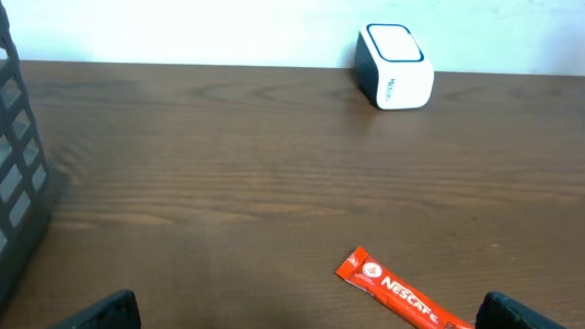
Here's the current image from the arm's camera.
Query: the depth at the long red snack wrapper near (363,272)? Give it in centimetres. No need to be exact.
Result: 28
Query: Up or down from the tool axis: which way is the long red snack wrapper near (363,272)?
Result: down
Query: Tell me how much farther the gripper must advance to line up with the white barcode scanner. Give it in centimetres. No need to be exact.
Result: 43
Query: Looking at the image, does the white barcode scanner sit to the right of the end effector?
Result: yes
